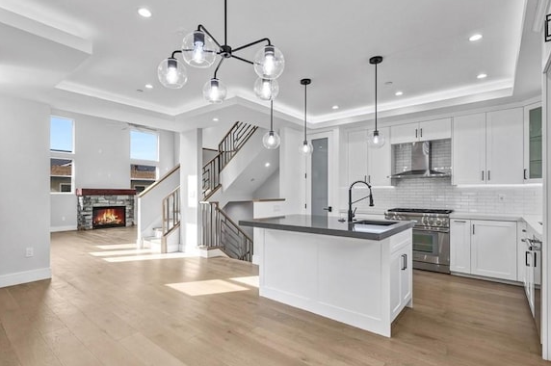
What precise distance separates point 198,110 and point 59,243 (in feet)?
17.7

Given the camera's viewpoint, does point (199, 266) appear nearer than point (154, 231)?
Yes

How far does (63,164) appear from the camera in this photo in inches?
383

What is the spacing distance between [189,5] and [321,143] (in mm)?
4130

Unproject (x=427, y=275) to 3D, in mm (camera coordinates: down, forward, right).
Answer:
(1430, 4646, 2324)

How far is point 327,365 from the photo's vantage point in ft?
7.20

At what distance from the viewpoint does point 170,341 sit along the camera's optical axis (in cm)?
252

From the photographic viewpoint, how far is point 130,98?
4852mm

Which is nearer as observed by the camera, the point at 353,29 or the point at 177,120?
the point at 353,29

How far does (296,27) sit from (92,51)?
7.25 feet

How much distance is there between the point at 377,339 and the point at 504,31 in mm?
3092

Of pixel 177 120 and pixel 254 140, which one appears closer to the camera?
pixel 177 120

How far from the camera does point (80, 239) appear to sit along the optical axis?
7944 mm

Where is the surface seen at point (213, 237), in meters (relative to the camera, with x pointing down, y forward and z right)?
(1.20, 6.53, -1.37)

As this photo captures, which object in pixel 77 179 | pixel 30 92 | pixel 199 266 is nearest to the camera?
pixel 30 92

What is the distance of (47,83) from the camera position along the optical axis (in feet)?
11.8

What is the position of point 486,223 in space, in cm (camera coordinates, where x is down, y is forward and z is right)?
(59, 441, 305)

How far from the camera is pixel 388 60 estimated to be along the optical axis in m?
3.54

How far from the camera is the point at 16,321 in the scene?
2.87 metres

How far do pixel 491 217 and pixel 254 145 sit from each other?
489 centimetres

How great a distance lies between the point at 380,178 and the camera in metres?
5.69

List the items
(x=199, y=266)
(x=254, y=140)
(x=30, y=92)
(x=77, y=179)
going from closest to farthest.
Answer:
(x=30, y=92) → (x=199, y=266) → (x=254, y=140) → (x=77, y=179)

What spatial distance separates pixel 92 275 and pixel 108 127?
7.66m
